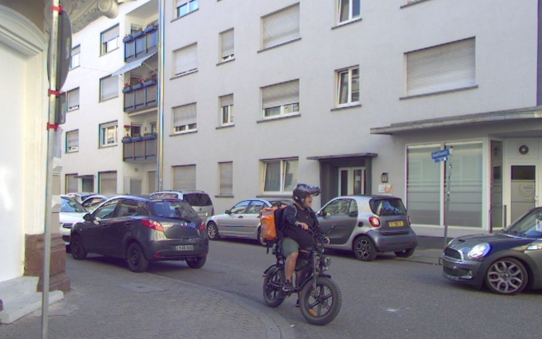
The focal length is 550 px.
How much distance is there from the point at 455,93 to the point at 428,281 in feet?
26.1

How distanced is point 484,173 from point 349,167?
4.22 m

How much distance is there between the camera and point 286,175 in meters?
21.5

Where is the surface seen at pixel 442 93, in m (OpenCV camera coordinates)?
(4.73, -2.06, 16.82)

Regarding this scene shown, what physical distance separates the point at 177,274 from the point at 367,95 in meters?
10.6

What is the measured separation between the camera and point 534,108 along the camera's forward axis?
14548 mm

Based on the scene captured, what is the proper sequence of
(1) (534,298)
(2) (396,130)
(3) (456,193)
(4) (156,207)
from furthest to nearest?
(2) (396,130), (3) (456,193), (4) (156,207), (1) (534,298)

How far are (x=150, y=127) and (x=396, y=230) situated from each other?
816 inches

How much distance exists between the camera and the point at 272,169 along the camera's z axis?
22272mm

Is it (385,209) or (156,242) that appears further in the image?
(385,209)

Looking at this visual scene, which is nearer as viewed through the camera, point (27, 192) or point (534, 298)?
point (27, 192)

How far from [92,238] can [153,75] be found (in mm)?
17635

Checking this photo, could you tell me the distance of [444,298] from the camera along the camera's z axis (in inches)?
333

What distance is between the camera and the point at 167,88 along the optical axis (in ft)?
89.5

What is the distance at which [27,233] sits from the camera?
7.25 meters

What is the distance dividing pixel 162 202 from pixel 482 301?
652cm

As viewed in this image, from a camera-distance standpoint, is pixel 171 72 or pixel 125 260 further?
pixel 171 72

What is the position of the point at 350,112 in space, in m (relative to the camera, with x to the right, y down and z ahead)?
(2.52, -1.80, 19.11)

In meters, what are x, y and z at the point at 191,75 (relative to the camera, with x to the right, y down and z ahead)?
(-3.77, -4.25, 25.83)

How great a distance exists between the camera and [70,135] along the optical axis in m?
36.4

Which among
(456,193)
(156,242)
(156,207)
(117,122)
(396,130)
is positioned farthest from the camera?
(117,122)

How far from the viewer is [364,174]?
18.5m

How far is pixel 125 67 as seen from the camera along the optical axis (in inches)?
1222
